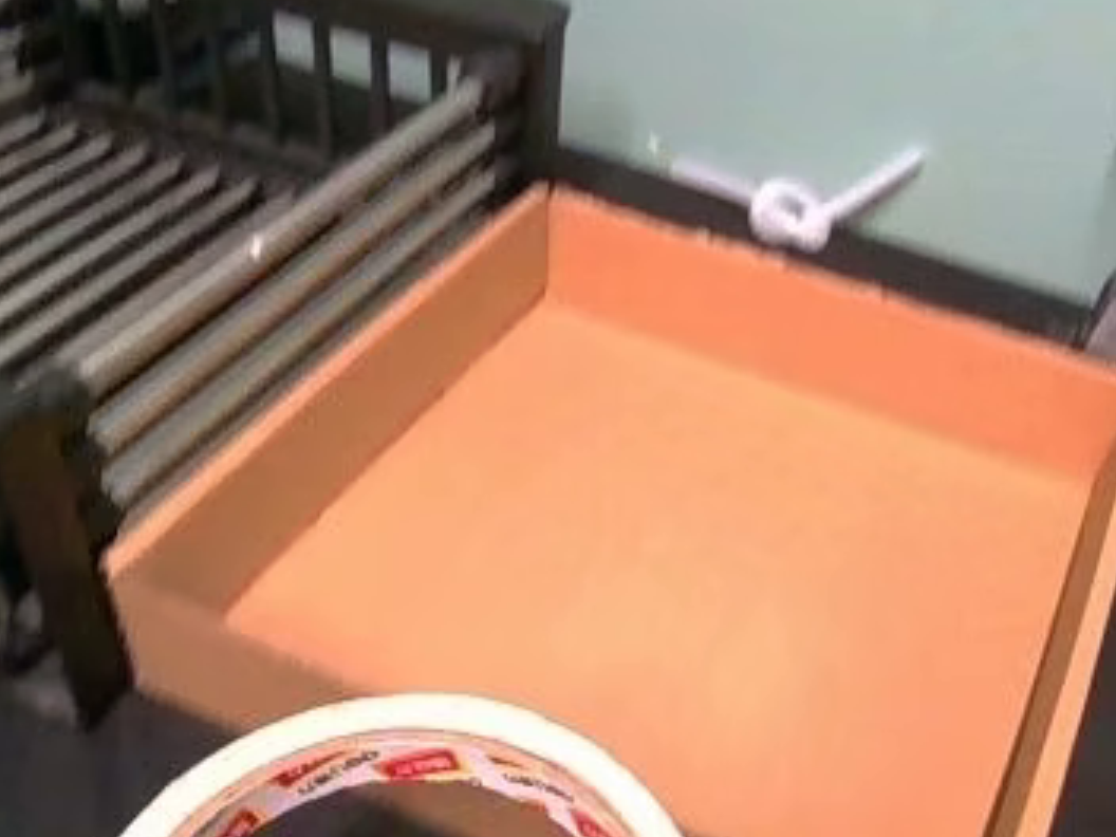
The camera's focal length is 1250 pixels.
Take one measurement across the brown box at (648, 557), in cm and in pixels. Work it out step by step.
Actual span ≈ 20.0 cm
Edges: (275, 406), (1075, 730)
Apparent span = sqrt((1075 - 275)^2 + (730 - 406)^2) = 863 px
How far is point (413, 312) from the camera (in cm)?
34.4
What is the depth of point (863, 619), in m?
0.324
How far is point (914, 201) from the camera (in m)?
0.459
